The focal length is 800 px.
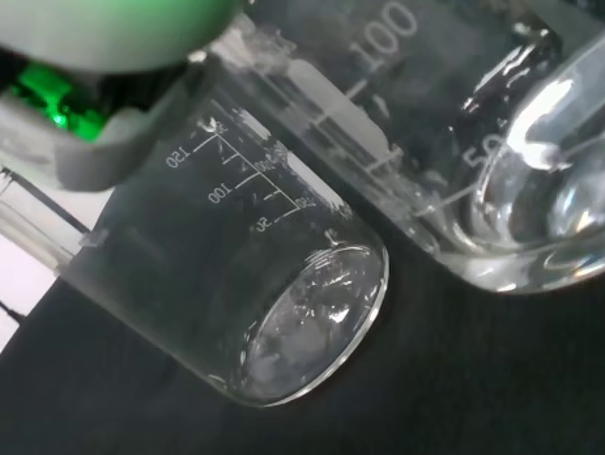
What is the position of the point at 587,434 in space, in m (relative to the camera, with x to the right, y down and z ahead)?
(0.047, 0.035, 0.136)

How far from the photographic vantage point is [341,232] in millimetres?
222

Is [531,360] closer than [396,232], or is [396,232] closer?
[531,360]

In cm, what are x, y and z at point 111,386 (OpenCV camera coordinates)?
(-7.4, 6.1, 30.5)

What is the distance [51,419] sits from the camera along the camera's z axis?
32.8cm

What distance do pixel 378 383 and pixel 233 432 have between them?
5.3cm

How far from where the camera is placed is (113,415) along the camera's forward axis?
286 millimetres

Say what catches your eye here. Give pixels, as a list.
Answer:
- held beaker (498,126)

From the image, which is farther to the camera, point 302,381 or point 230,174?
point 230,174

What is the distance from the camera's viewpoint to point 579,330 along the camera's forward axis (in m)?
0.152

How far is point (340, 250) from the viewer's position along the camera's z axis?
22.7 cm

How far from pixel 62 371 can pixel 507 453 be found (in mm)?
262

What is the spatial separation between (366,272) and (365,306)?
1.2cm

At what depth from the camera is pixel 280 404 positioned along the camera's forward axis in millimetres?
209

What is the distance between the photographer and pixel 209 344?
22.1 centimetres

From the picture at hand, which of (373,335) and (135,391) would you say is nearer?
(373,335)

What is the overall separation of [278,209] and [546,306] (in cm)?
9.5

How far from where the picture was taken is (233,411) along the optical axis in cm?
22.5
